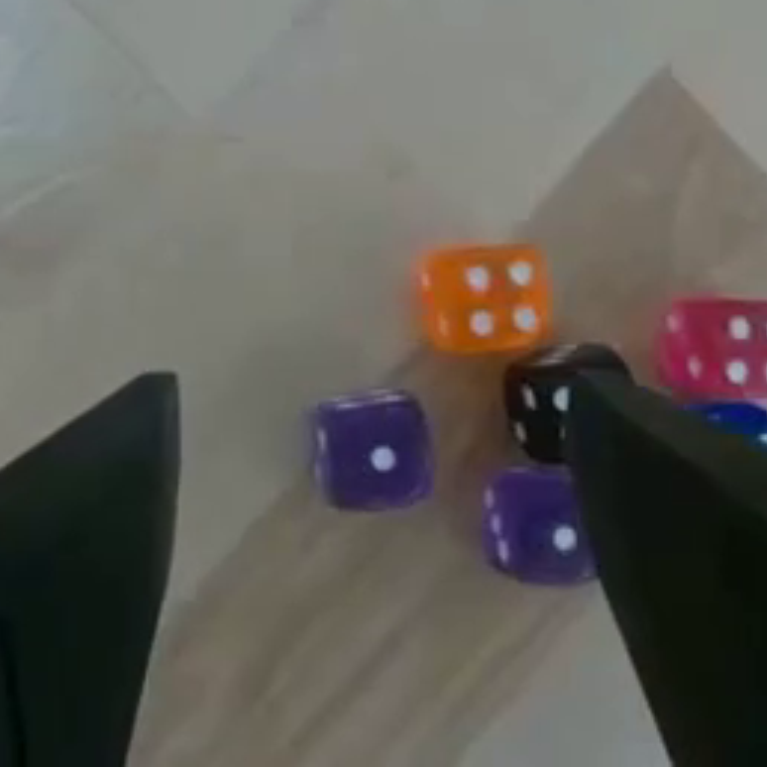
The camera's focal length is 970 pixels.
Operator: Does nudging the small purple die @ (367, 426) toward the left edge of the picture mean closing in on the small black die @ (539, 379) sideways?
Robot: no
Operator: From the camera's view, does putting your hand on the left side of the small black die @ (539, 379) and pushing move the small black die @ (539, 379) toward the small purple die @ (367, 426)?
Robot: no
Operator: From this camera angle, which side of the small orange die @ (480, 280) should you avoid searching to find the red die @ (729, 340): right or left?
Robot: left
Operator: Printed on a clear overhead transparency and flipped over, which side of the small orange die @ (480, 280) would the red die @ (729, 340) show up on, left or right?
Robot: left
